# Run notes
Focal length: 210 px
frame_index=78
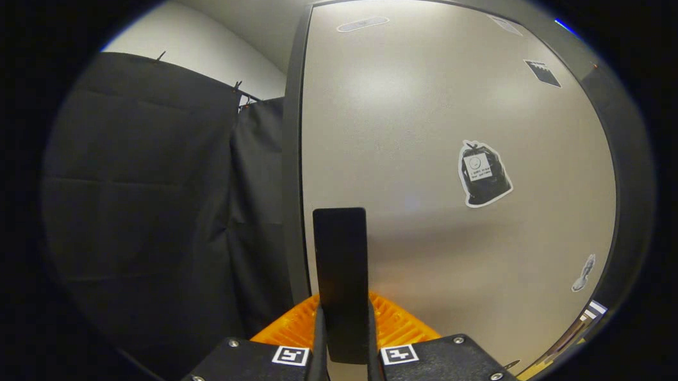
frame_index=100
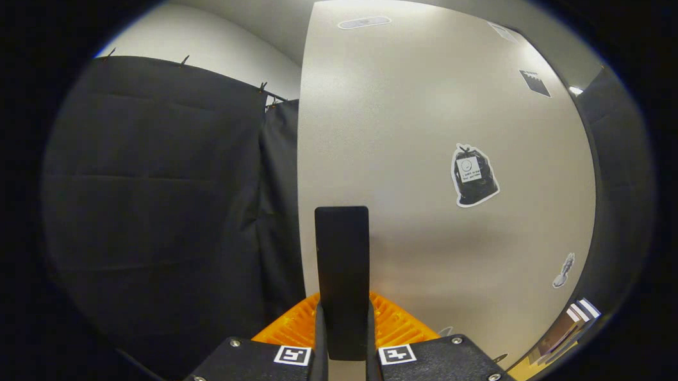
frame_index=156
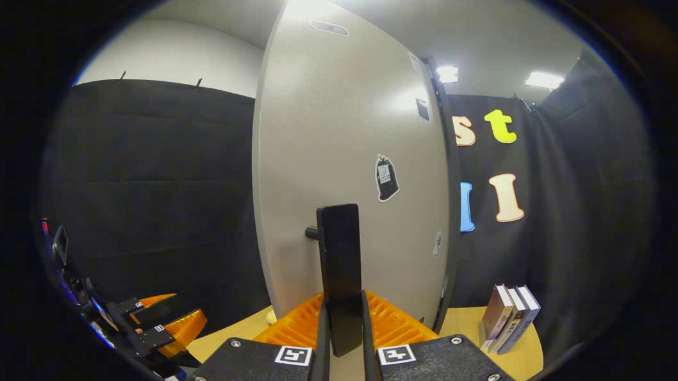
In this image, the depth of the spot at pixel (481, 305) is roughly 73 centimetres.
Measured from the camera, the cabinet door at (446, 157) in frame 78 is 14 centimetres away.
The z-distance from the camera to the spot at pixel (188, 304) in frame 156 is 73 centimetres.
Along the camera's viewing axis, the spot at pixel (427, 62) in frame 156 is 37 centimetres out.
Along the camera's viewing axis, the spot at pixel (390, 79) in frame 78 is 16 centimetres out.
